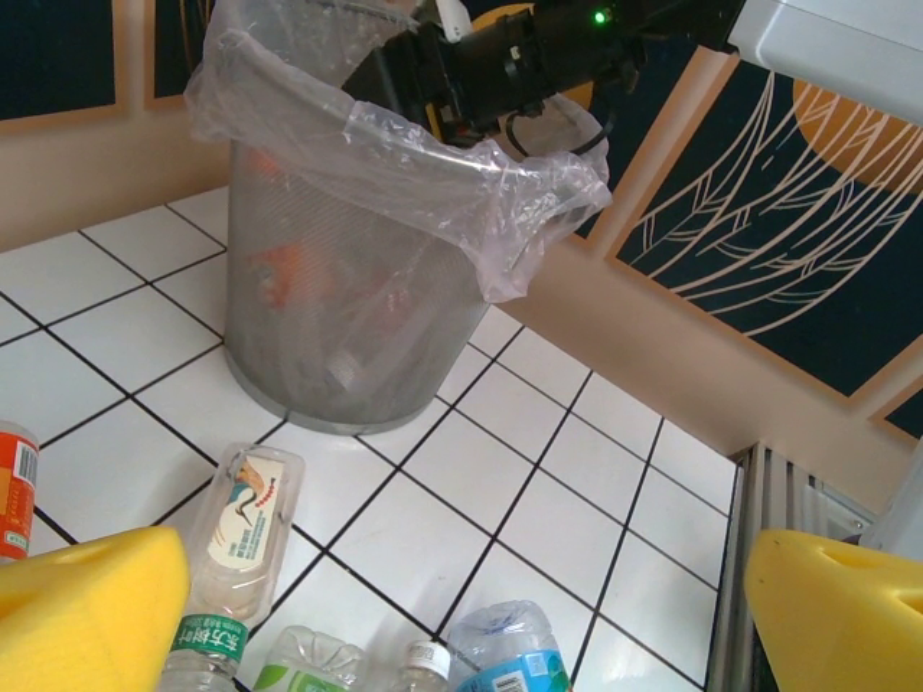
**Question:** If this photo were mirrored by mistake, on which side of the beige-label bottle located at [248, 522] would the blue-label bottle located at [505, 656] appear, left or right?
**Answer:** left

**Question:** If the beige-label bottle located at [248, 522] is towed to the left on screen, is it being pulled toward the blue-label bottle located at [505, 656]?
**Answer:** no

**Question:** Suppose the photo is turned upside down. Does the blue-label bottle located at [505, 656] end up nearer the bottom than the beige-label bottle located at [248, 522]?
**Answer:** no

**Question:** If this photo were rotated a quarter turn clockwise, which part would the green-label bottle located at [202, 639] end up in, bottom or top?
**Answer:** top

